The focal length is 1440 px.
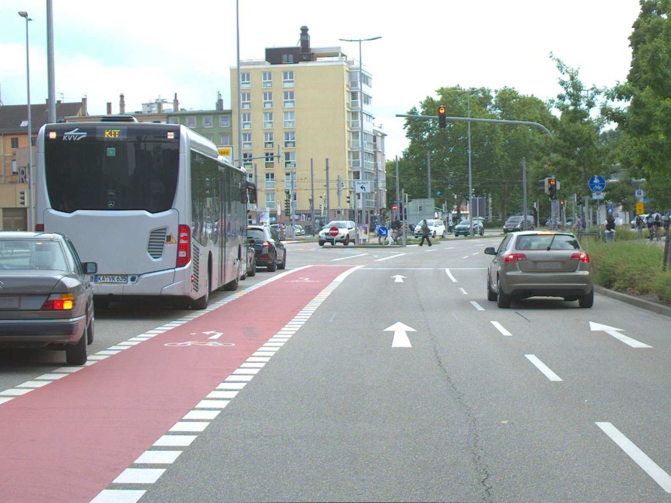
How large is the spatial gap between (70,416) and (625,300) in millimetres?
19233

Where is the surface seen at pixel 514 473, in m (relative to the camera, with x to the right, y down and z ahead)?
(1.11, 1.37, 8.90)

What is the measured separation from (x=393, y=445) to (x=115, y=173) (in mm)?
13903

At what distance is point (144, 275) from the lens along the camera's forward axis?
23146 millimetres

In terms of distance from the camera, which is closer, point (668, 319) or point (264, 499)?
point (264, 499)

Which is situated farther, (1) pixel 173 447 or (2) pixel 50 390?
(2) pixel 50 390

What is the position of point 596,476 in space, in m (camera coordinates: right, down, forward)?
(1.61, 1.38, 8.83)

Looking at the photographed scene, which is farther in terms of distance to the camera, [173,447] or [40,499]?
[173,447]

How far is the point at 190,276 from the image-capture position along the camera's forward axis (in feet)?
75.7

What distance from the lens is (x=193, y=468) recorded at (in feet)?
29.3

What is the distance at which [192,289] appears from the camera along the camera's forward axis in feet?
75.8

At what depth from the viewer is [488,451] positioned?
32.4ft

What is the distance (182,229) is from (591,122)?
20.7 meters

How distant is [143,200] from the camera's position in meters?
23.1

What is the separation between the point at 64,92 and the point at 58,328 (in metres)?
19.4

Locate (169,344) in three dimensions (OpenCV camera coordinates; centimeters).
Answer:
(-212, 119, 1838)

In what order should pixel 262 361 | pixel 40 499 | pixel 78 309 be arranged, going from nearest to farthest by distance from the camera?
pixel 40 499
pixel 78 309
pixel 262 361

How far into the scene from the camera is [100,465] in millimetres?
9070

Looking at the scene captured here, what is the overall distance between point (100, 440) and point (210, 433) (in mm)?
838

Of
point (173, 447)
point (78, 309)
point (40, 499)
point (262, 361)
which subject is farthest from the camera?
point (262, 361)

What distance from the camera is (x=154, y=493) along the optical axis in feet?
26.7

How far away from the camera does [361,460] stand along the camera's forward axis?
9.35 metres

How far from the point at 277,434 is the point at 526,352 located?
24.1 ft
